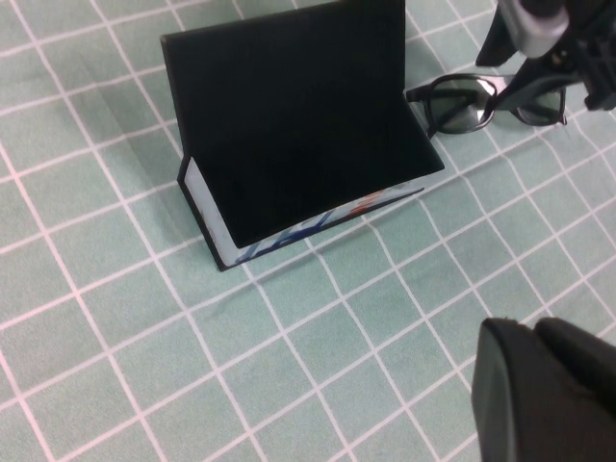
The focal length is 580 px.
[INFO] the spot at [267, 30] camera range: 299mm
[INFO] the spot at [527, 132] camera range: 466mm
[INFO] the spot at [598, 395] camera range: 82mm
